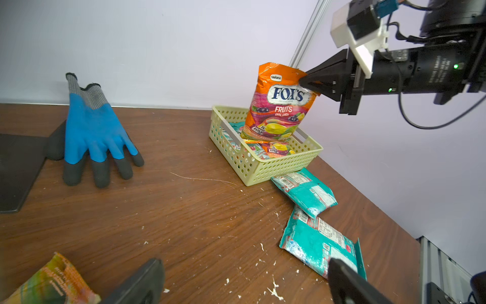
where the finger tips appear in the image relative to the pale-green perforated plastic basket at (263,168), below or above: below
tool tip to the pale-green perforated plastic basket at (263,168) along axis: 27 cm
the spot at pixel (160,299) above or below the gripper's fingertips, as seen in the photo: below
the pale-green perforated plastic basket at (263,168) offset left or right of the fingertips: 4 cm to the right
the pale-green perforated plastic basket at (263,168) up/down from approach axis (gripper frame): 9 cm down
